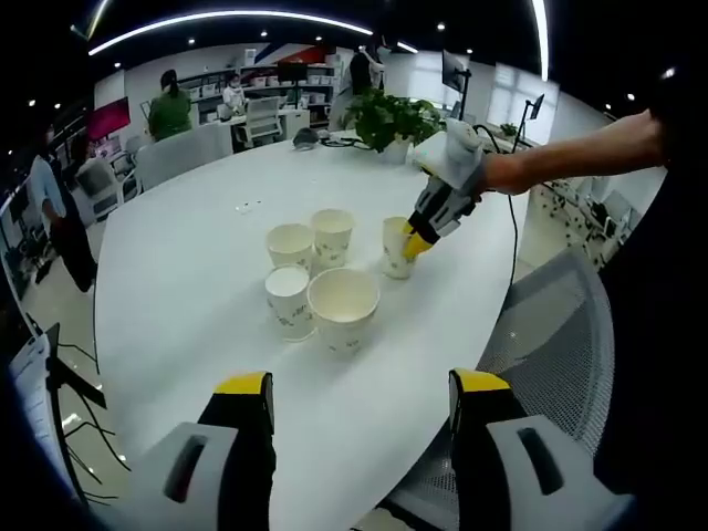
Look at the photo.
<question>Distance of the cup located at (x=397, y=245) from the lens? Reply in plain English.</question>
<answer>Roughly 353 mm from the viewpoint.</answer>
<question>How far into the scene is pixel (x=206, y=398), counting from the camera? Reply in plain English.</question>
<answer>Somewhere near 218 mm.</answer>
<question>how far between pixel (x=206, y=398) and the cup located at (x=397, y=245)
Reply in plain English.</question>
<answer>Around 354 mm, point to point.</answer>
<question>For this image, is the camera closer to pixel (x=497, y=339) or not, when compared with pixel (x=302, y=385)?</question>
<answer>nope</answer>
